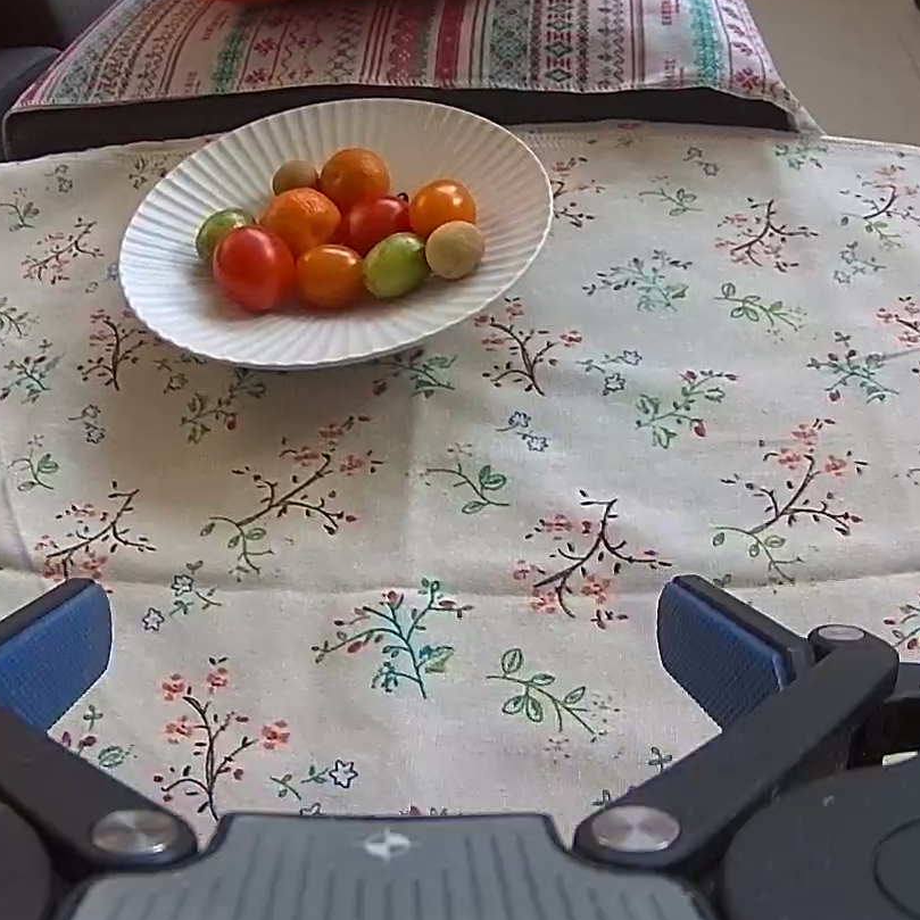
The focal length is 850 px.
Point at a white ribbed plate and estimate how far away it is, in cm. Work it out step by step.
Pixel: (424, 140)
Endpoints: (123, 286), (549, 180)
Apparent span = √((549 - 123)² + (286 - 180)²) = 439 px
Actual span ≈ 21.4 cm
Distance = focal length × actual span / apparent span = 850 × 21.4 / 439 = 41.4 cm
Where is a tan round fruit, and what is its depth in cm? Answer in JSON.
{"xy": [456, 248], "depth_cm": 37.7}
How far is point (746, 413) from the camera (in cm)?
33.8
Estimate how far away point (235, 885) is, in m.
0.048
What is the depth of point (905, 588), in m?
0.267
